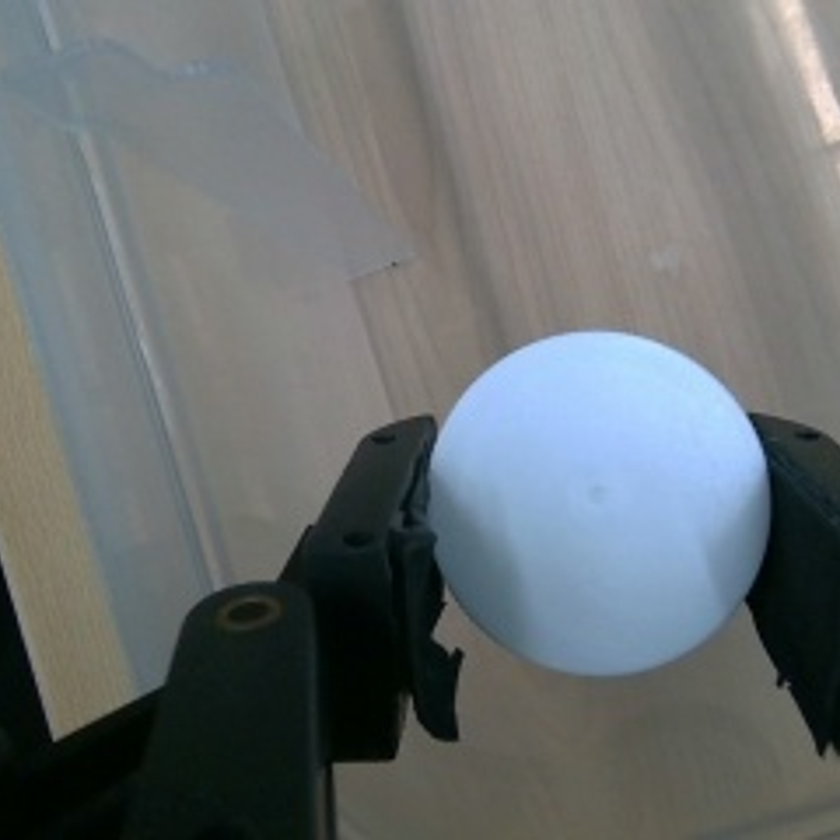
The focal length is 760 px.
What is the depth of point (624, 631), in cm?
7.8
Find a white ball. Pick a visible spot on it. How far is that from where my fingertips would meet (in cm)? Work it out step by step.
Where the fingertips would meet: at (584, 464), depth: about 11.2 cm
White ball: at (600, 463), depth: about 7.8 cm
Forward = object depth - fingertip depth = 7.8 - 11.2 = -3.4 cm
Right of the fingertips: about -0.1 cm
Down from the fingertips: about -0.2 cm
Total distance = sqrt(forward^2 + right^2 + down^2) = sqrt((-3.4)^2 + (-0.1)^2 + (-0.2)^2) = 3.4 cm
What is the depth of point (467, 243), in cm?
17.1
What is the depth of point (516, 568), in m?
0.078
